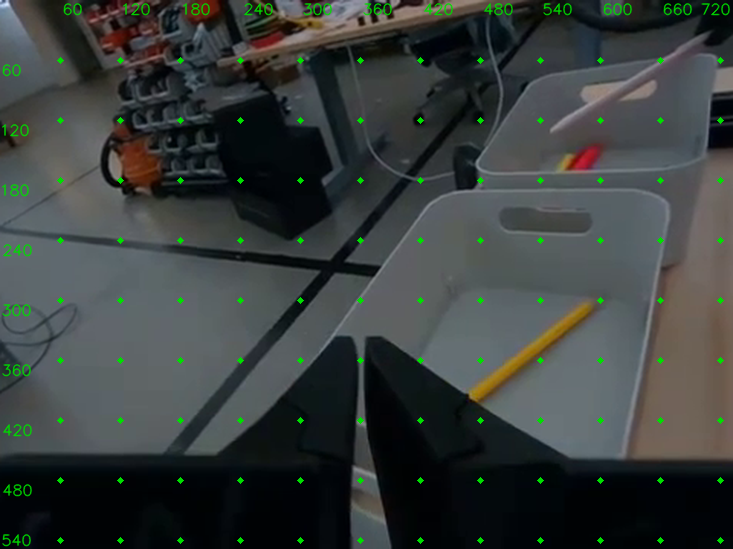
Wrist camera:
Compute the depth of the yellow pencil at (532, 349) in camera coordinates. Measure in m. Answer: Approx. 0.31 m.
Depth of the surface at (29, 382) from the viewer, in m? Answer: Approx. 1.91 m.
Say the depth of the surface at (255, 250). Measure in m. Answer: Approx. 2.27 m.
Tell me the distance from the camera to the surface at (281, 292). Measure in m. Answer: Approx. 1.94 m.
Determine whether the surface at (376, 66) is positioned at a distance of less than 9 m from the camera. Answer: Yep.
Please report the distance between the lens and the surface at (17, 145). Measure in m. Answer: Approx. 5.38 m.
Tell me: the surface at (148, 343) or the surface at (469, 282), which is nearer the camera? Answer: The surface at (469, 282).
